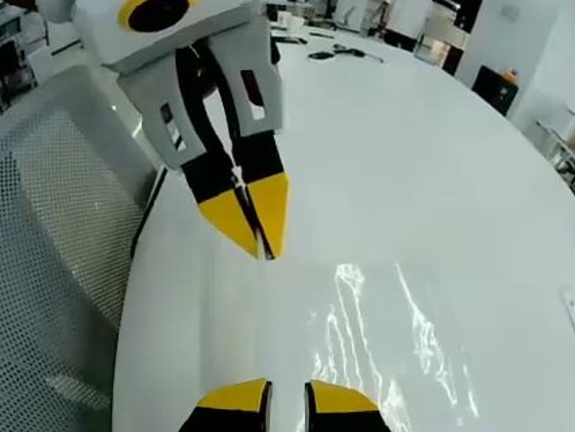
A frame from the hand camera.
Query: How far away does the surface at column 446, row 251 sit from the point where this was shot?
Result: Around 29.8 cm
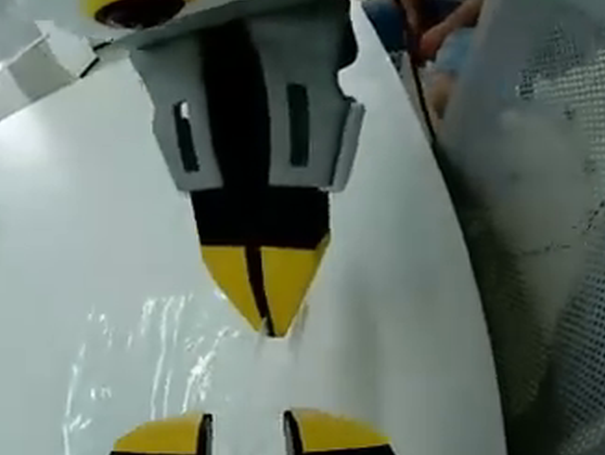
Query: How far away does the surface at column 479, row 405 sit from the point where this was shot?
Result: Around 17.8 cm
